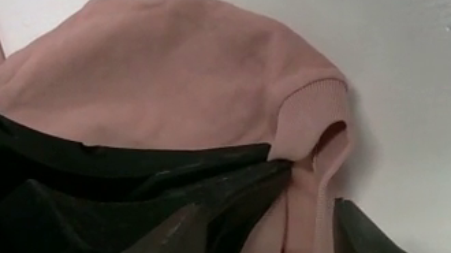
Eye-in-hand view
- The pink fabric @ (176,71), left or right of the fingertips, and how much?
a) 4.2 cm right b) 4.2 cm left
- b
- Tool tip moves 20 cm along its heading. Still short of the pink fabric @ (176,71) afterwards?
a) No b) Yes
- a
